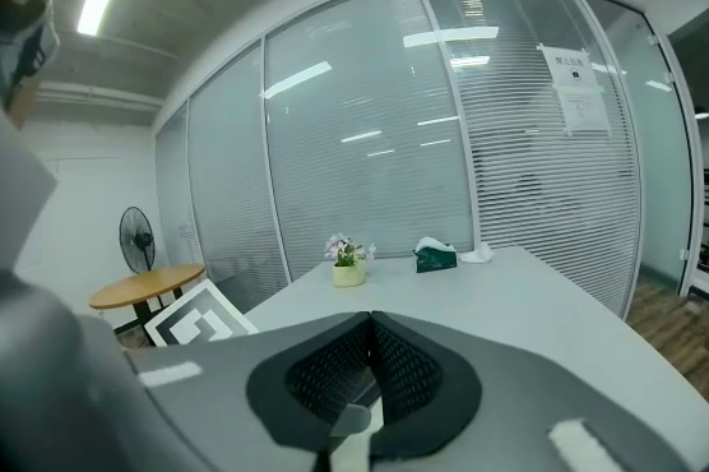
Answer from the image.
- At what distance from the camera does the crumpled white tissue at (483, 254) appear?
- Looks like 67.0cm.
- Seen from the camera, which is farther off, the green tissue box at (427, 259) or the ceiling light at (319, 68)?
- The ceiling light.
